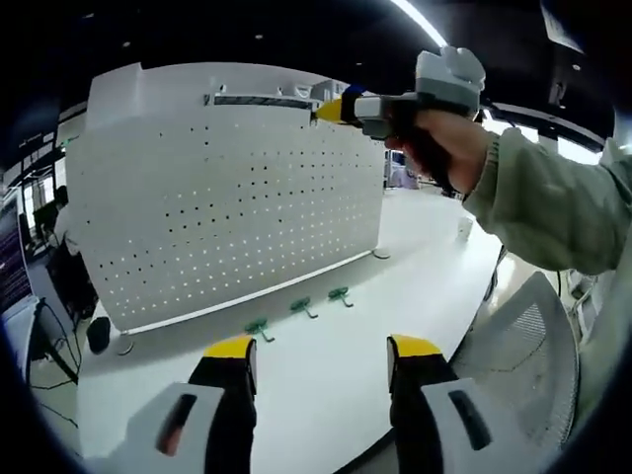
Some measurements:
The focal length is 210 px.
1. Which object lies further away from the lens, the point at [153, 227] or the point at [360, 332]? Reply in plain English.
It's the point at [360, 332].
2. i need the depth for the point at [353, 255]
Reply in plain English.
Roughly 0.572 meters.
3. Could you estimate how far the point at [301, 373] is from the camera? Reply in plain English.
About 0.252 meters from the camera.
